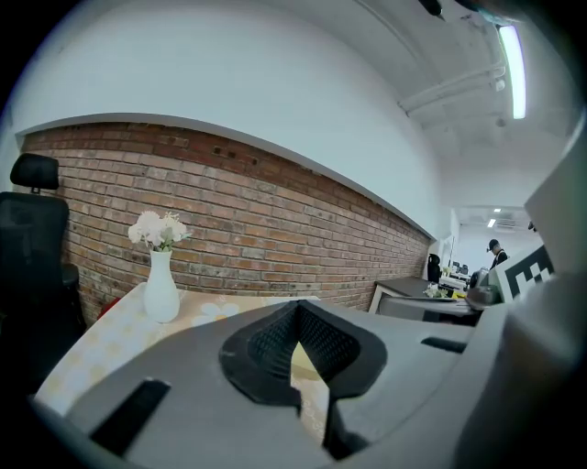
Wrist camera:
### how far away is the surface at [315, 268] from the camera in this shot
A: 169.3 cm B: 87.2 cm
B

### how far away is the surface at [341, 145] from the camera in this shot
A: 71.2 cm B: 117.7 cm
A

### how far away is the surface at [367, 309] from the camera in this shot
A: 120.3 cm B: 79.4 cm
A

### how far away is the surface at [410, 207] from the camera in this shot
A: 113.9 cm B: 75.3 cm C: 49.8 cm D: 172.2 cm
A

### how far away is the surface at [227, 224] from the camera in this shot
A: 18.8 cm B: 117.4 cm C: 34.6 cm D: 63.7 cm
D

